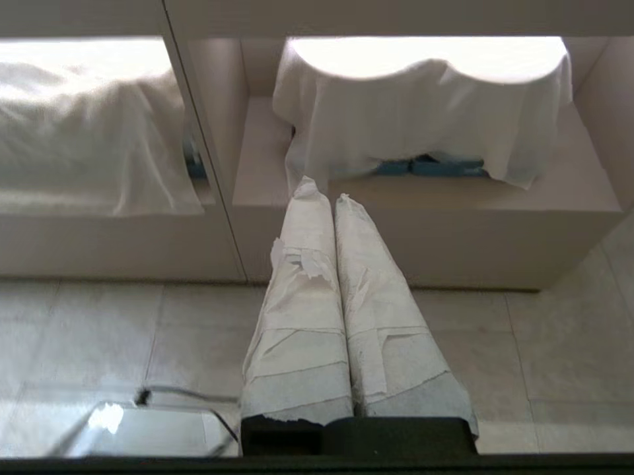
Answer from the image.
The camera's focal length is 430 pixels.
[INFO] the point at (122,78) distance to camera (meters): 0.822
[INFO] the point at (308,64) distance from lens (meters): 0.802
[INFO] closer to viewer the point at (444,147) vs the point at (601,324): point at (444,147)
